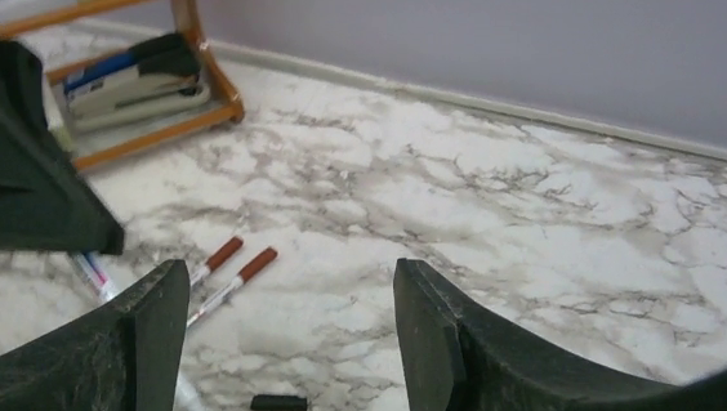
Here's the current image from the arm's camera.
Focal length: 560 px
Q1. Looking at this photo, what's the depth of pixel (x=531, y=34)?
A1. 603 mm

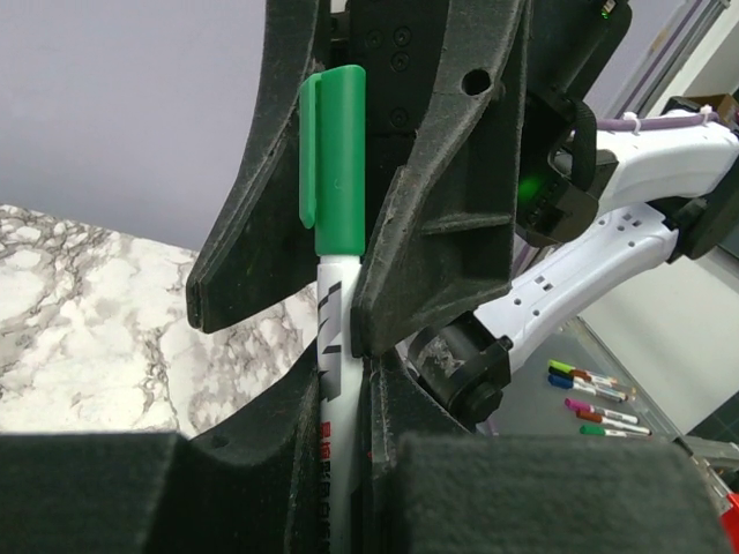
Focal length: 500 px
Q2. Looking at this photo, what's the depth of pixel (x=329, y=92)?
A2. 106 mm

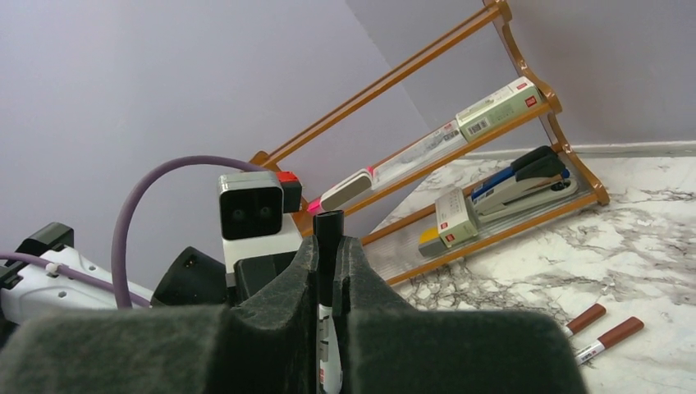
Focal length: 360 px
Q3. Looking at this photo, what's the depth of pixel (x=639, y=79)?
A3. 476 mm

